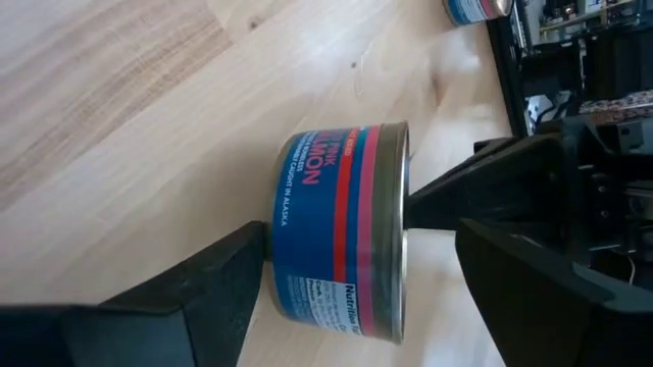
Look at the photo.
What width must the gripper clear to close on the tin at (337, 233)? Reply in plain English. Roughly 4.3 centimetres.
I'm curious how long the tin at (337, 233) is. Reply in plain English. I'd put the tin at (337, 233) at 7.1 centimetres.
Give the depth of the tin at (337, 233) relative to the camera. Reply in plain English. Roughly 10.1 centimetres.
